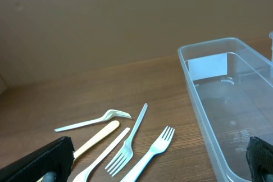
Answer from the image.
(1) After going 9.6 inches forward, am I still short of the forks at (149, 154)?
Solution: nope
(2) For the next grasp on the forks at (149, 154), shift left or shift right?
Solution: left
